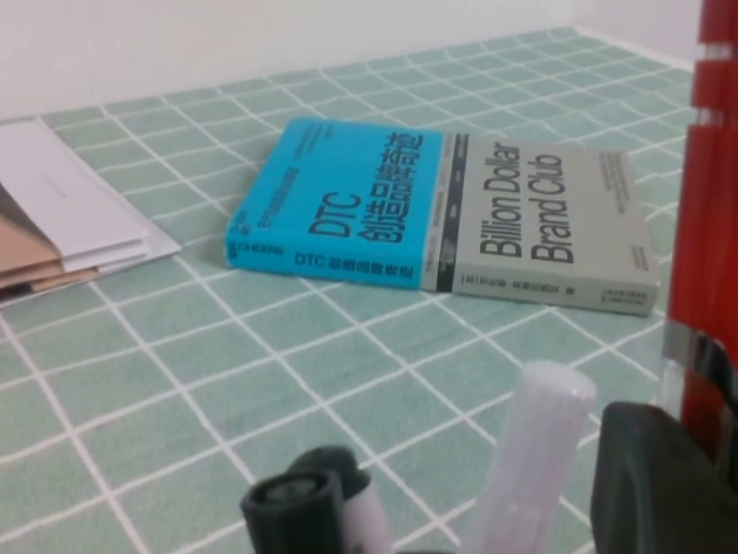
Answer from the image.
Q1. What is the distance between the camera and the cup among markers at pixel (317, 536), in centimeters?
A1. Approx. 15.6cm.

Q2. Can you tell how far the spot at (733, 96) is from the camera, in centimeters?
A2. Approx. 9.8cm.

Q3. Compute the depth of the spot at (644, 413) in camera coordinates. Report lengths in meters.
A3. Approx. 0.109m.

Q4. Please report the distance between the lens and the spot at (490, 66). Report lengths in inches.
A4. Approx. 31.8in.

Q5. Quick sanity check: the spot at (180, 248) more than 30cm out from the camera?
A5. Yep.

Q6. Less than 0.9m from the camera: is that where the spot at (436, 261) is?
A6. Yep.

